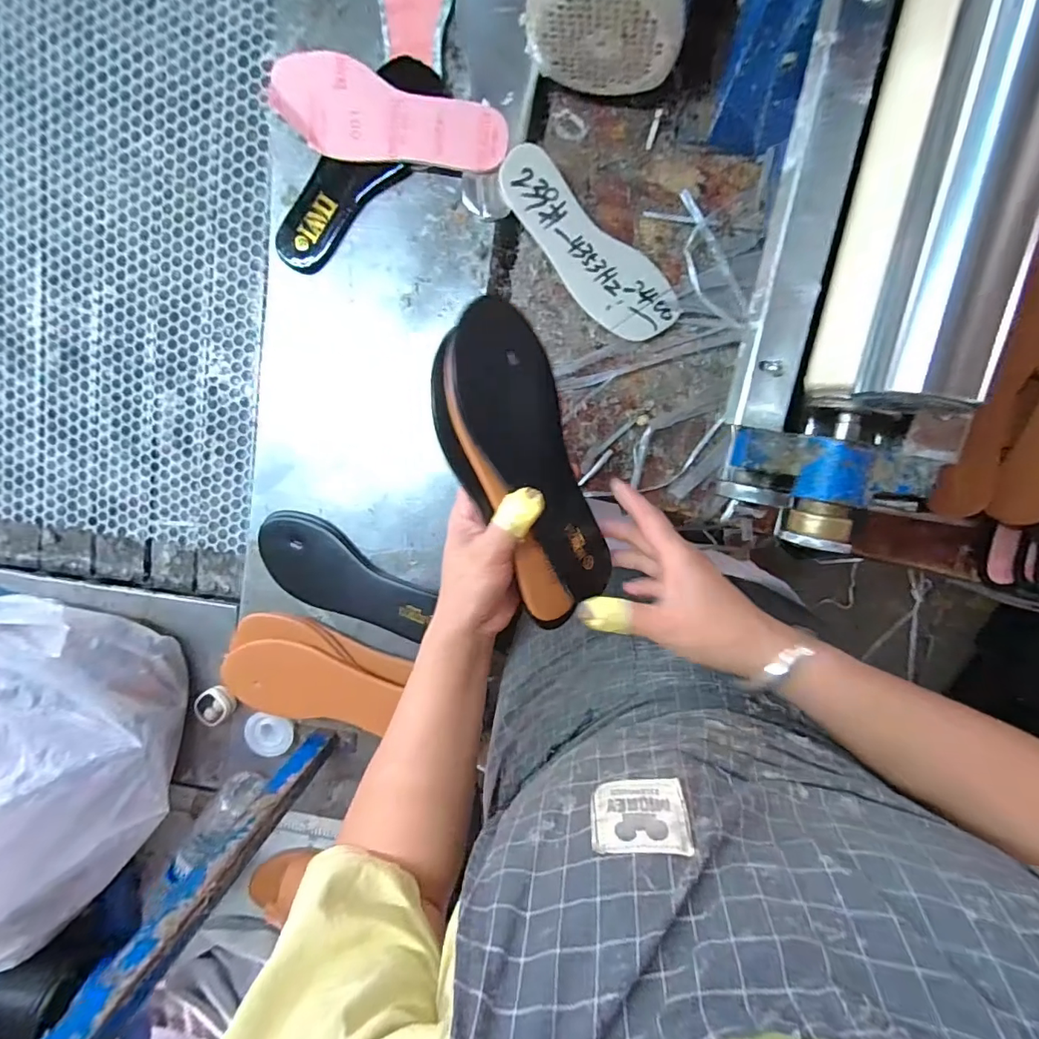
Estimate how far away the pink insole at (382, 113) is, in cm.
48.4
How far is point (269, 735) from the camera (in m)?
0.58
